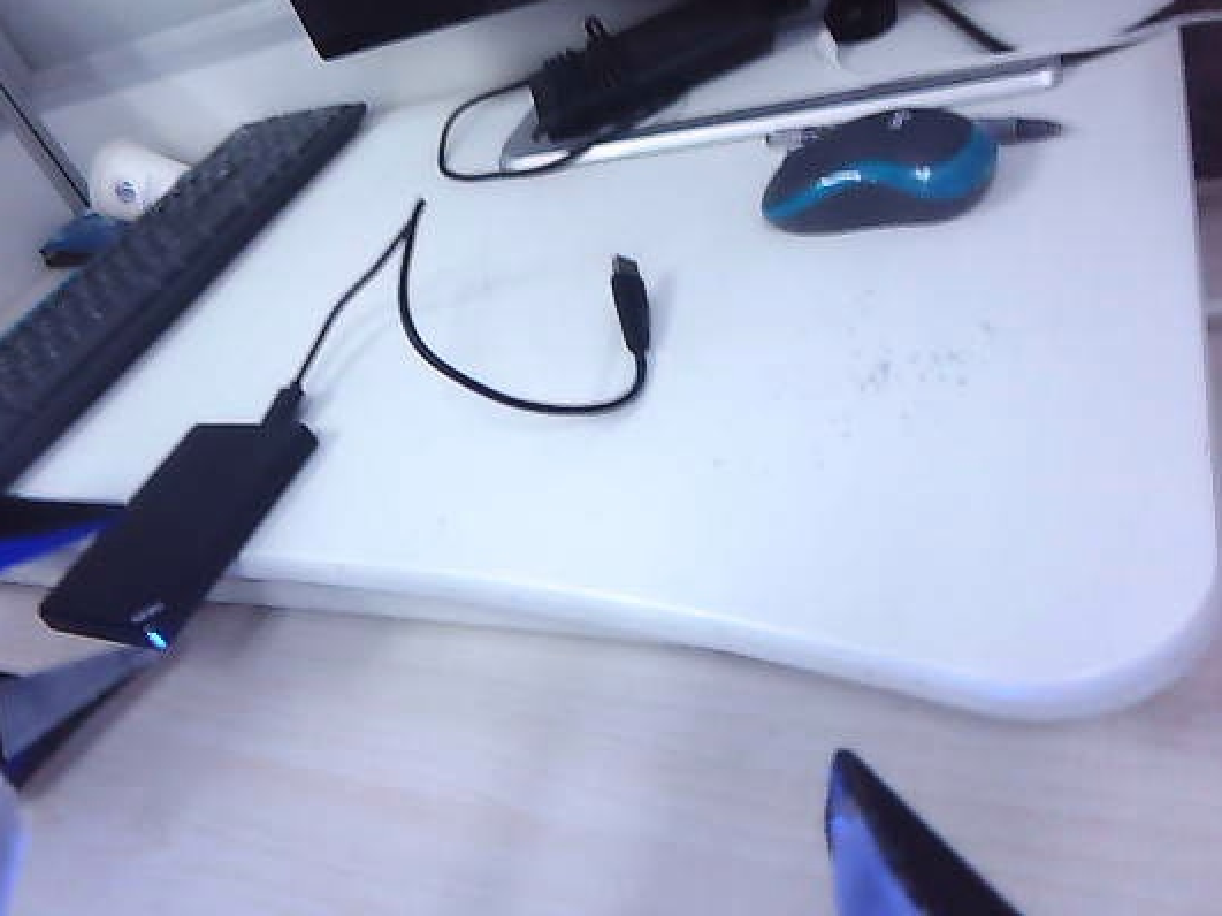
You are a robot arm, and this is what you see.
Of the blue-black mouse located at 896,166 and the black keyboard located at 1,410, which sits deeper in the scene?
The black keyboard.
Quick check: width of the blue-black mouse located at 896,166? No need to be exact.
49 mm.
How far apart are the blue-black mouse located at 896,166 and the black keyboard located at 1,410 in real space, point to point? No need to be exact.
505 mm.
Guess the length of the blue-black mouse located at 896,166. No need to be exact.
92 mm.
